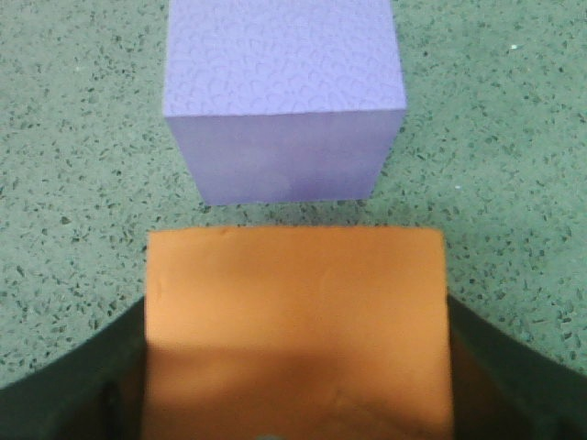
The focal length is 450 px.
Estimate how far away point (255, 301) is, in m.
0.084
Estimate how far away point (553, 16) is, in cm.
19.8
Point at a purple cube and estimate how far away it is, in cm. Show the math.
Pixel: (284, 101)
Opposite edges: (164, 102), (405, 102)
Size in pixels = 405 - 164 = 241 px
Physical size: about 5.9 cm
Depth = focal length * physical size / size in pixels = 450 * 5.9 / 241 = 11.0 cm
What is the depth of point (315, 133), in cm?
11.9
